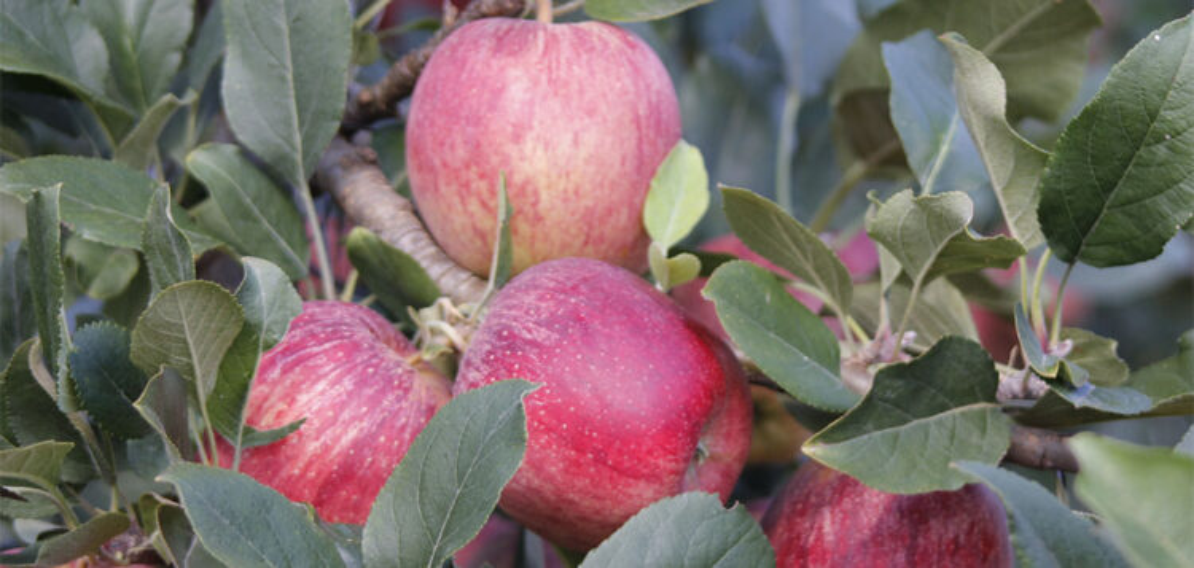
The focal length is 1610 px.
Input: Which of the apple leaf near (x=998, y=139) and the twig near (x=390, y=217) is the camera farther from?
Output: It's the twig.
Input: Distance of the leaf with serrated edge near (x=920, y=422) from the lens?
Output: The camera is 0.407 m from the leaf with serrated edge near (x=920, y=422).
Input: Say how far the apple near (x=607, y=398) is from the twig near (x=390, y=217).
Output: Looks like 0.141 m.
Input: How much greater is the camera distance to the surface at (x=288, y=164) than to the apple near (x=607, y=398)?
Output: That's about 0.095 m.
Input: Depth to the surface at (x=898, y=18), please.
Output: It's roughly 0.570 m from the lens.
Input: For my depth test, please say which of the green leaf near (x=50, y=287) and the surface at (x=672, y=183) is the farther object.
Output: It would be the surface at (x=672, y=183).
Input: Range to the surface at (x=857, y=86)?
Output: About 0.598 m.
